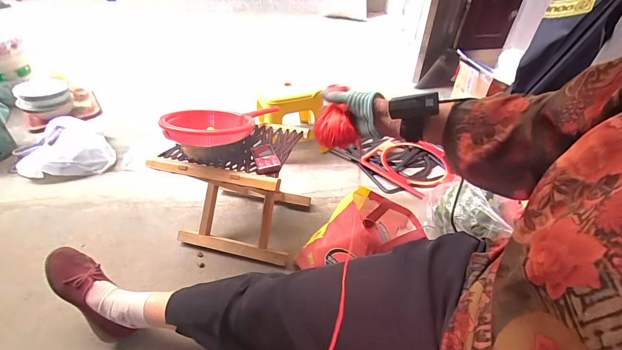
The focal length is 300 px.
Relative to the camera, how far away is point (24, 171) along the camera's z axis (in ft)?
3.726

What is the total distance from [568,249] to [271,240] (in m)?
0.781

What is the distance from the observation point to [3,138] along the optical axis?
1.272 metres

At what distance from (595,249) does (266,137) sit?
740 mm

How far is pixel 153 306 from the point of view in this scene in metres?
0.620

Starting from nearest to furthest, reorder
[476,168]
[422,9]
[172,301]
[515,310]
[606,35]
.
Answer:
[515,310], [476,168], [172,301], [606,35], [422,9]

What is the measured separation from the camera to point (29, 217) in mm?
970

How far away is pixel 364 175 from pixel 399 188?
0.471ft

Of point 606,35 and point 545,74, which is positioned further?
point 545,74

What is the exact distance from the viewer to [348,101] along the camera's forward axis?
21.05 inches

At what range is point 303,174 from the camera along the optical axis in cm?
122.8

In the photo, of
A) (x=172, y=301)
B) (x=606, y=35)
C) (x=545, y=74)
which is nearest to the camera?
(x=172, y=301)

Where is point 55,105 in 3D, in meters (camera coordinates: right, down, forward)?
(-1.287, -0.352, 1.498)

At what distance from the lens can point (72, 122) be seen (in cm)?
138.3

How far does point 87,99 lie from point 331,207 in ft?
4.987

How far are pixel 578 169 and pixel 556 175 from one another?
14 mm

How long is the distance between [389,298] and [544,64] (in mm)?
994

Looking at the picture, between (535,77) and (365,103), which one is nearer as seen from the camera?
(365,103)

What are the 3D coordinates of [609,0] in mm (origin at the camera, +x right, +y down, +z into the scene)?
(790, -462, 786)

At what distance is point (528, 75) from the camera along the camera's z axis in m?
0.988

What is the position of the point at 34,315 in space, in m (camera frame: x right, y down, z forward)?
(-0.681, 0.347, 0.732)

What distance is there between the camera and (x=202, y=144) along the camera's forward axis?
667 millimetres

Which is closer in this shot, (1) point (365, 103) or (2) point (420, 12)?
(1) point (365, 103)
